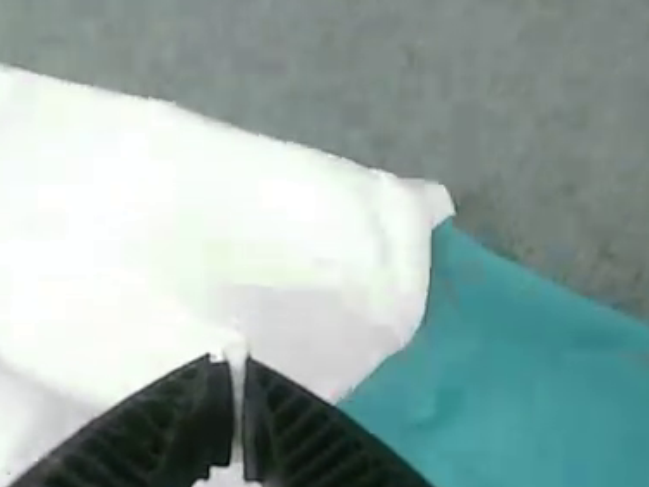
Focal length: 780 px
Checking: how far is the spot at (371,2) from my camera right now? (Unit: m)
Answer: 0.301 m.
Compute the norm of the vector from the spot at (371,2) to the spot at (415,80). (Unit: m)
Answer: 0.033 m.
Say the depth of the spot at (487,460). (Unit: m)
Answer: 0.292 m.
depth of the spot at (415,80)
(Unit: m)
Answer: 0.303 m.
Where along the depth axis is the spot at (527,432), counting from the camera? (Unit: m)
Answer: 0.295 m.
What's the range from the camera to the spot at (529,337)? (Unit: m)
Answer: 0.295 m.
